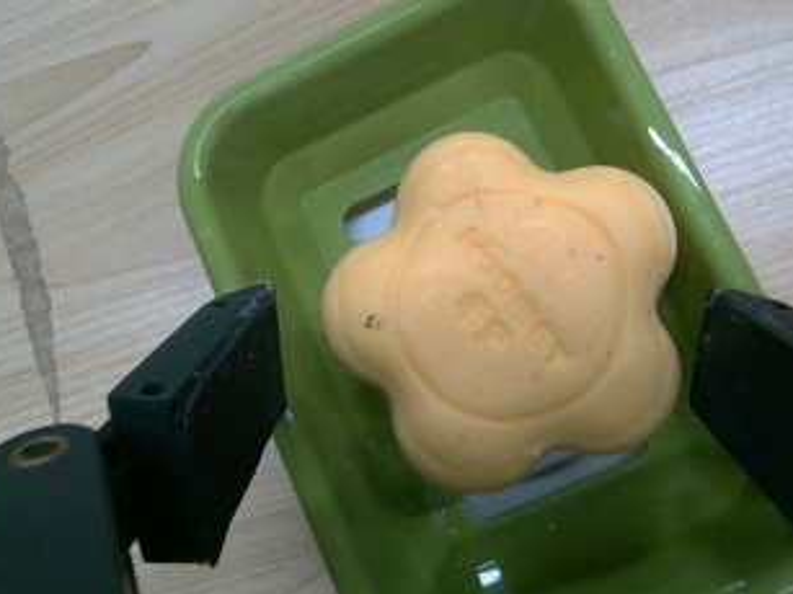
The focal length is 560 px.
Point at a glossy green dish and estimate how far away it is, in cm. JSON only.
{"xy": [662, 541], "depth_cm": 11.6}
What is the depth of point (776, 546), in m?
0.096
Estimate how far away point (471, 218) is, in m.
0.094
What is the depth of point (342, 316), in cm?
9.7
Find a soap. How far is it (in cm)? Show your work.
Location: (489, 318)
Edges: (496, 137), (503, 483)
Span in pixels = √((503 - 496)² + (483 - 137)²) = 346 px
Physical span ≈ 5.9 cm
Depth = focal length × physical span / span in pixels = 560 × 5.9 / 346 = 9.5 cm
